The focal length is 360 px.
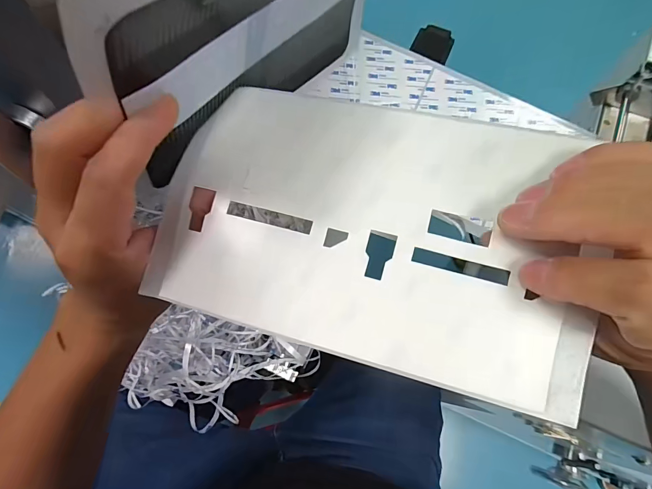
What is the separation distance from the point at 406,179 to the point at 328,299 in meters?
0.070

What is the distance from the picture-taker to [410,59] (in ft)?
1.589

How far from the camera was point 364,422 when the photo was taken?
1.585 feet

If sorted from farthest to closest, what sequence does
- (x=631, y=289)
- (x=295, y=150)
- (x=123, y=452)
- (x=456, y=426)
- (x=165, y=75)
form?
(x=456, y=426) → (x=123, y=452) → (x=295, y=150) → (x=165, y=75) → (x=631, y=289)

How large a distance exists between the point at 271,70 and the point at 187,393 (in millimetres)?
447

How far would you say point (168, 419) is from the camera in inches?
20.37

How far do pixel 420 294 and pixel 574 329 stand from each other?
2.63 inches

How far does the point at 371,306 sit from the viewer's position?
0.166 m

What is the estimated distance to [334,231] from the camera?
0.562ft

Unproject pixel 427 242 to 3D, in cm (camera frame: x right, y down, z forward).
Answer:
(4.7, -0.1, 16.8)

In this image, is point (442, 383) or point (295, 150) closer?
point (442, 383)

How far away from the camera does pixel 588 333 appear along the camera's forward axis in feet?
0.518

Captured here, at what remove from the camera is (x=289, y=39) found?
0.709ft

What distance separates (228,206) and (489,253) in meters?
0.126

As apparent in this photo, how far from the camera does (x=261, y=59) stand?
20.7cm

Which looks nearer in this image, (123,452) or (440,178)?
(440,178)

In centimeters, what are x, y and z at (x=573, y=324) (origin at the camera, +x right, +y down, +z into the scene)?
(10.8, 3.5, 15.9)

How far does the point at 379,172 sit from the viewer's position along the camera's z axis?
0.179 metres

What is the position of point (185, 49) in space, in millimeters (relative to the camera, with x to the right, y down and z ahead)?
(-58, -79, 146)

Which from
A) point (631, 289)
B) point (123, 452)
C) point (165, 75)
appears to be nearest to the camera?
point (631, 289)

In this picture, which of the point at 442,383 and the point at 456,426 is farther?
the point at 456,426

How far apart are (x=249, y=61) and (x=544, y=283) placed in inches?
7.11

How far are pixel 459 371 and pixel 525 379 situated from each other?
0.092 feet
